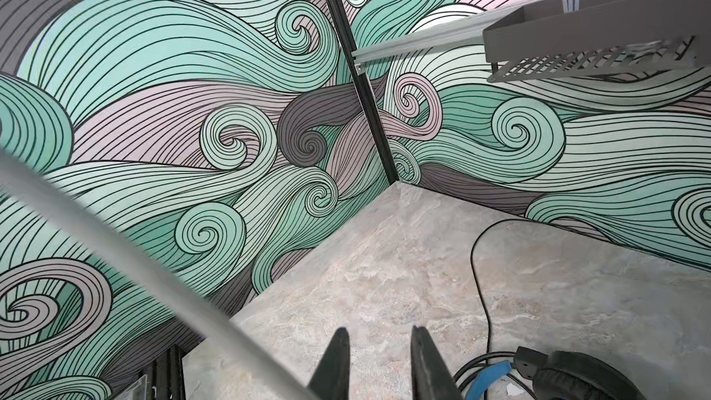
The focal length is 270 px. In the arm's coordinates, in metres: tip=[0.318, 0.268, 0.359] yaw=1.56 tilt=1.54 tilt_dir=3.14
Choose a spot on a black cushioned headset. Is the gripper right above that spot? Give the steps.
Black cushioned headset: pixel (587, 395)
Spot straight below the gripper: below the image
Error right in the image ≈ 0.139 m
Error up in the image ≈ 0.078 m
Image right, in the arm's axes = (cos(yaw), sin(yaw)) = (cos(1.56), sin(1.56)) = (0.011, 1.000)
Image up, in the arm's axes = (-sin(yaw), cos(yaw)) = (-1.000, 0.011)
Move = error right · image right + error up · image up = 0.139 · (0.011, 1.000) + 0.078 · (-1.000, 0.011) = (-0.076, 0.140) m
New position = tip + move = (0.318, 0.268) + (-0.076, 0.140) = (0.242, 0.408) m
Distance to move = √((-0.076)² + 0.140²) = 0.159 m
Lined up (within 0.02 m)? 0.159 ≥ 0.02, so no
